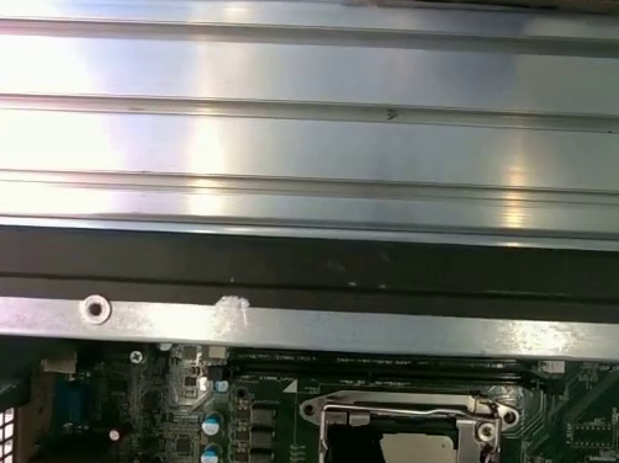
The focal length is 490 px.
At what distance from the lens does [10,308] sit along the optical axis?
3.23 inches

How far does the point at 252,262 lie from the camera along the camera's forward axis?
8.0 cm

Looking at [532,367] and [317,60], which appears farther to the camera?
[317,60]

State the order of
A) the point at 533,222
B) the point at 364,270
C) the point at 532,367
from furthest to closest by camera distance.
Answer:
the point at 533,222 > the point at 532,367 > the point at 364,270

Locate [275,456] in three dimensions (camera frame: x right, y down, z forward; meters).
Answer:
(-0.016, 0.105, 0.224)

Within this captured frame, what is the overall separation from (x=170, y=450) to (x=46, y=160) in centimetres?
16.4

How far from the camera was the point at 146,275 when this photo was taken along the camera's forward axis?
0.081 meters

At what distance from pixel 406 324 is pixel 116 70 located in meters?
0.240

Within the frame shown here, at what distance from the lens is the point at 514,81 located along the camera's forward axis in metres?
0.259

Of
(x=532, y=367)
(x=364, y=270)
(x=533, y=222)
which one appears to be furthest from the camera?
(x=533, y=222)

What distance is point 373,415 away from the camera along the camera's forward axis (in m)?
0.218

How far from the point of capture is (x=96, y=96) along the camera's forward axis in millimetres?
263

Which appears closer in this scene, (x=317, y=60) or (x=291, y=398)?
(x=291, y=398)

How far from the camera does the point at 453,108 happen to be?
0.851ft

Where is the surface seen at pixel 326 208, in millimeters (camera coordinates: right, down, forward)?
(9, -12, 262)

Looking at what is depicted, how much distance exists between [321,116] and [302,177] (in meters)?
0.034

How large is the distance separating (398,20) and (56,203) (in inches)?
8.09

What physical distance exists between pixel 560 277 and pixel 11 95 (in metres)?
0.284

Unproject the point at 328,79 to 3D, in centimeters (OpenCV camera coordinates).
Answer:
(1.0, -8.0, 26.1)

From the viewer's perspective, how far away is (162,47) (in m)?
0.264

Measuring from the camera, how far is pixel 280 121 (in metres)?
0.263

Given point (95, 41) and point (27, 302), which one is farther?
point (95, 41)

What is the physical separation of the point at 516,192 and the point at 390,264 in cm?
20.7
